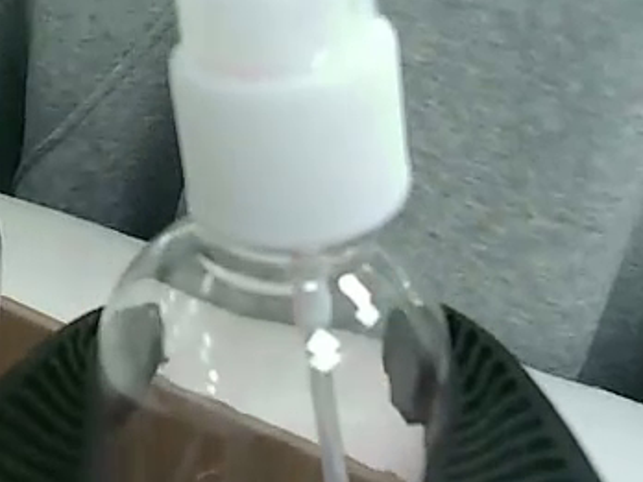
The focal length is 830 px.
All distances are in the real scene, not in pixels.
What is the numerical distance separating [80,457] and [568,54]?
0.786 ft

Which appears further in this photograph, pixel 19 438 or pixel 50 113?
pixel 50 113

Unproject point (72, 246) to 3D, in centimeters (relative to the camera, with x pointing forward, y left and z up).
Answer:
(34.1, 10.3, -0.2)

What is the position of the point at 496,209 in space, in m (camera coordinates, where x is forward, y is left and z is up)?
(0.313, -0.065, 0.012)

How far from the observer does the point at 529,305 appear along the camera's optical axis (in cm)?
32.6

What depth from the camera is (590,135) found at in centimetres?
30.2

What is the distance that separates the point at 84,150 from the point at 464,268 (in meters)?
0.19

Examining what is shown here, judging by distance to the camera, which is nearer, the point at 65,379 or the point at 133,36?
the point at 65,379

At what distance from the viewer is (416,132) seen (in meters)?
0.31

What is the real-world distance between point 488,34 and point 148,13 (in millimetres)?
151

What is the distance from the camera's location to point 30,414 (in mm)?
102

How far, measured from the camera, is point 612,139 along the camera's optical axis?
1.000 feet

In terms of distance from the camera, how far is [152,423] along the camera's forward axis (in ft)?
0.35

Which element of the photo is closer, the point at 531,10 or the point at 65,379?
the point at 65,379

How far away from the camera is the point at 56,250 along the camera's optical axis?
336mm

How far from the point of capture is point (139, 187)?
39.9cm

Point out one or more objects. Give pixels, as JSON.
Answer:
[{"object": "upright capped bottle", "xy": [224, 309]}]

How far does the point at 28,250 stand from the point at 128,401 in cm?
24.3
